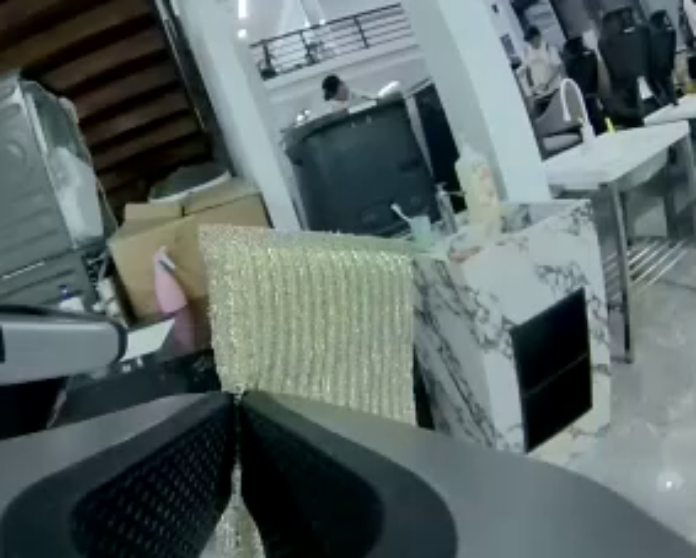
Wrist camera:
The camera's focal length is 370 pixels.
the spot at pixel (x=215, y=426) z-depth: 98 mm
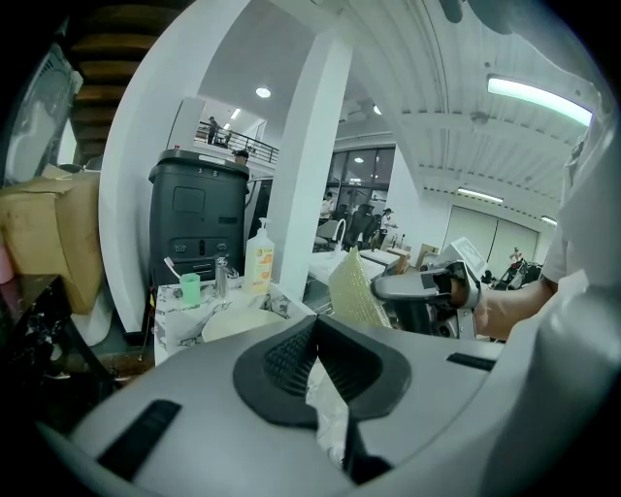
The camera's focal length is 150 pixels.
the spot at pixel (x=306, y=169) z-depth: 681 mm
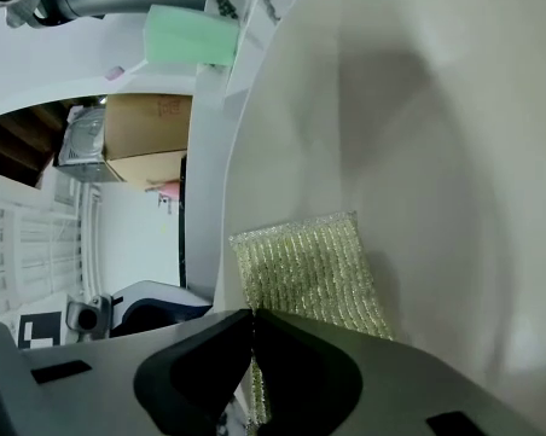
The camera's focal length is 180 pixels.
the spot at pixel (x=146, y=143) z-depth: 522 mm
